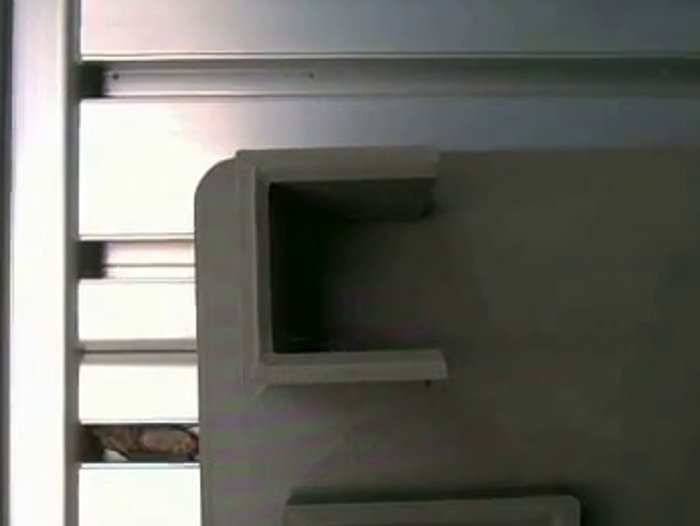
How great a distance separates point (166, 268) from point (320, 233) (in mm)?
36

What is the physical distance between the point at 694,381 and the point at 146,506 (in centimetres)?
11.9

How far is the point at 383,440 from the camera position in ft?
0.535

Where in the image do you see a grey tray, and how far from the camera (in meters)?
(688, 506), 0.161 meters

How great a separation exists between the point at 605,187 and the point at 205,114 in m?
0.088

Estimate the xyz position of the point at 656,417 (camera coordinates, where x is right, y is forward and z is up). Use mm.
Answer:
(64, 163, -32)

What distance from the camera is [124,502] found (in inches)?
6.65

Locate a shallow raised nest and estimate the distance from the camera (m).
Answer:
(433, 522), 0.152 m

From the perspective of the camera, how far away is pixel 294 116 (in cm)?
18.0

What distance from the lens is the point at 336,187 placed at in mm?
139

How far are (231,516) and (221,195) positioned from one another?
6.7 centimetres

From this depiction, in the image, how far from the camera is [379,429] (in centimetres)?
16.3

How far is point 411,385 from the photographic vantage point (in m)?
0.164

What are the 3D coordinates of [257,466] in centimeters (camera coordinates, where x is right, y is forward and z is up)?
(-1.9, 16.3, -4.2)

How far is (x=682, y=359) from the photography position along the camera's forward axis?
164 millimetres

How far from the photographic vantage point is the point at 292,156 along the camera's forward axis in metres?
0.135

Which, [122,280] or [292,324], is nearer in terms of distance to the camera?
[292,324]

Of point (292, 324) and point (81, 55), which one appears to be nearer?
point (292, 324)

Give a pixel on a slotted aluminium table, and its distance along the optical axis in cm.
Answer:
[527,1], 18.2 cm
